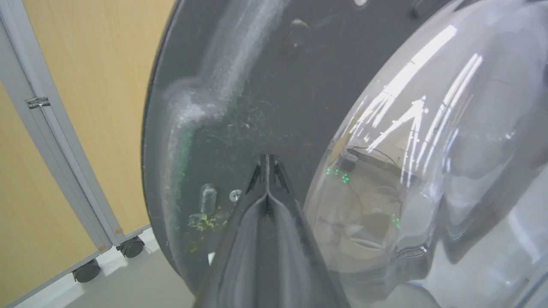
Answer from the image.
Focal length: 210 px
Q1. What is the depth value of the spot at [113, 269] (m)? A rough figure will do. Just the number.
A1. 0.62

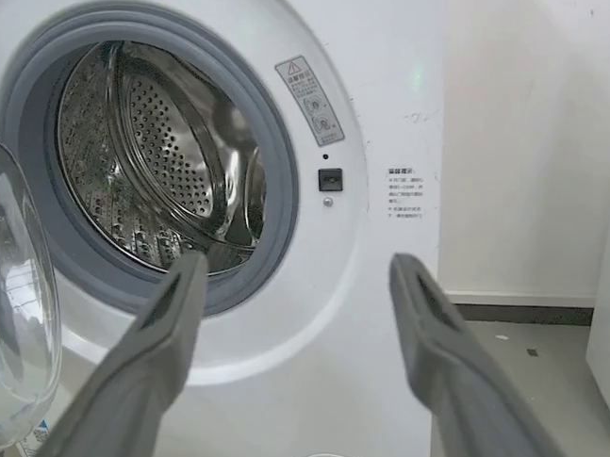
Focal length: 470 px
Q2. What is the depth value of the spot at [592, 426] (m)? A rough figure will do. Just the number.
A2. 0.72

